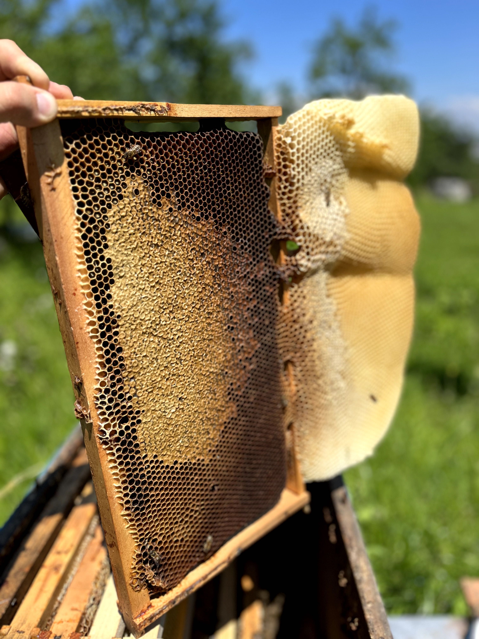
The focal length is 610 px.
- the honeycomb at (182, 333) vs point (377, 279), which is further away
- point (377, 279)
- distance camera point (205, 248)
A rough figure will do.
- ~58 cm
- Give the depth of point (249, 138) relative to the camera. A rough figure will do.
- ~61 cm
